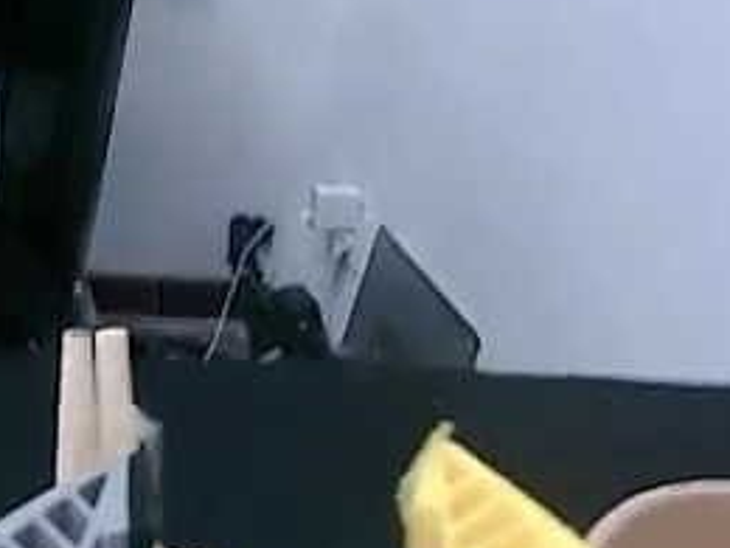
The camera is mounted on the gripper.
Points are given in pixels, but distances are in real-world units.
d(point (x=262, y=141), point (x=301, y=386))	132.0 centimetres.
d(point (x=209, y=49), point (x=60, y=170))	26.8 centimetres.
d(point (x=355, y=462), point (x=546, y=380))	13.1 centimetres.
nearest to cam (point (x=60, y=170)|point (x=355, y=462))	Point (x=355, y=462).
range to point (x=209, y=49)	176.9 centimetres.
